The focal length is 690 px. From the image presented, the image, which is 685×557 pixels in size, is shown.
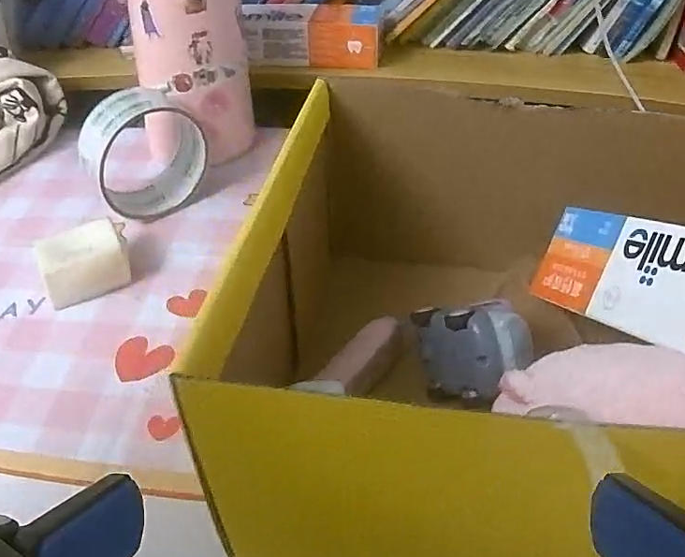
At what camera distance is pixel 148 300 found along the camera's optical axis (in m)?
0.407

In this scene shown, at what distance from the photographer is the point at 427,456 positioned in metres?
0.202

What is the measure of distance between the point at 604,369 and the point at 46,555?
221 mm

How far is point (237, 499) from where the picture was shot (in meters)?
0.241

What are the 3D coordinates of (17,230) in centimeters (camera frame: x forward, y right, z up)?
(47.1, -23.7, 3.7)

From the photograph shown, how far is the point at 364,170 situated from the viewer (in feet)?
1.271

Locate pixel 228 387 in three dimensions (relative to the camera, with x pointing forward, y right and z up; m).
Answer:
(0.198, -0.033, -0.031)

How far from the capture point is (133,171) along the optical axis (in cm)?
52.6

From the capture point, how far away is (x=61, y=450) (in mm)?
323

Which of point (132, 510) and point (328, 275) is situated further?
point (328, 275)

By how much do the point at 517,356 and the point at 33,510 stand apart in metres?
0.235

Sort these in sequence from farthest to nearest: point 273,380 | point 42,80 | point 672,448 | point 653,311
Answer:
point 42,80 > point 273,380 > point 653,311 > point 672,448

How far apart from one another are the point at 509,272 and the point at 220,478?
23.7 cm

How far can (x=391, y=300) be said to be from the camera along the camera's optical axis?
398 millimetres

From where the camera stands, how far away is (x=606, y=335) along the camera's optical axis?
341 mm

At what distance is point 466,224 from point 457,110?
0.235 ft

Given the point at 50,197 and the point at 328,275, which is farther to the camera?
the point at 50,197

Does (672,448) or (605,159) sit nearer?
(672,448)

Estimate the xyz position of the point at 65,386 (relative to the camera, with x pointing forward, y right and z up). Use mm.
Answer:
(356, -150, -57)

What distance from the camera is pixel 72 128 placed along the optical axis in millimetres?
586

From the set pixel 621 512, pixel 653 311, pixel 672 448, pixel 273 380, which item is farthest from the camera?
pixel 273 380

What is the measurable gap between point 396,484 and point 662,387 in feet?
0.344

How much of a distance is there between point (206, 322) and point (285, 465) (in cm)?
5.2
